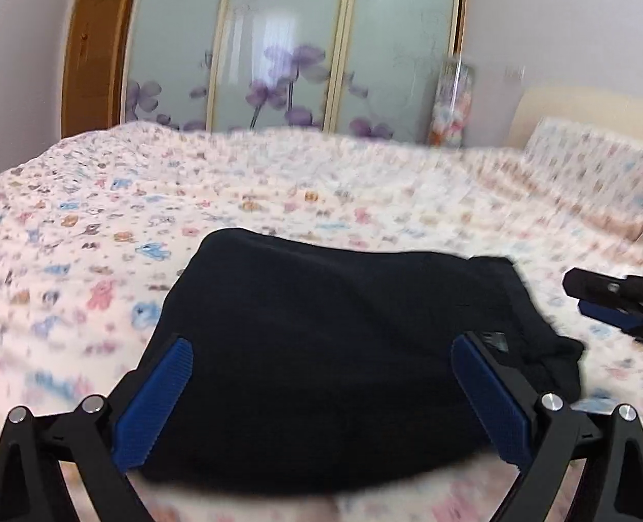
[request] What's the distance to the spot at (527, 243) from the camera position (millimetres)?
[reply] About 524 millimetres.
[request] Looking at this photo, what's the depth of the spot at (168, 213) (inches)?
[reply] 17.7 inches or so.
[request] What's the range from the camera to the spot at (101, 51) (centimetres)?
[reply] It's 167.7 centimetres away.
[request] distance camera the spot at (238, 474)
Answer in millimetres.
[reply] 129 millimetres, roughly.
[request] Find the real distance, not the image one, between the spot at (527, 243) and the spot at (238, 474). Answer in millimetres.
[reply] That's roughly 612 millimetres.
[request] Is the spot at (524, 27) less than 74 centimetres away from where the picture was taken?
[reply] no
